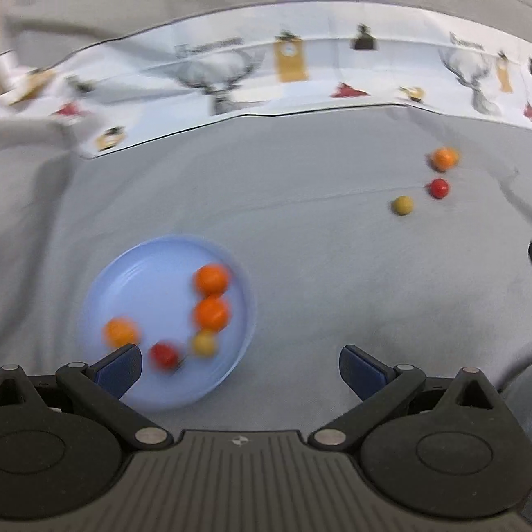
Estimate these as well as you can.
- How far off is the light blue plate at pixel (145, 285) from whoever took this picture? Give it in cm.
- I'd estimate 34.0 cm.
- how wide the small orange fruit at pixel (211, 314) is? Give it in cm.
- It's about 3.7 cm across.
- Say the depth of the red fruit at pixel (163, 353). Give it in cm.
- 28.3 cm from the camera.
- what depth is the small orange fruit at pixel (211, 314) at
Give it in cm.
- I'd say 29.5 cm.
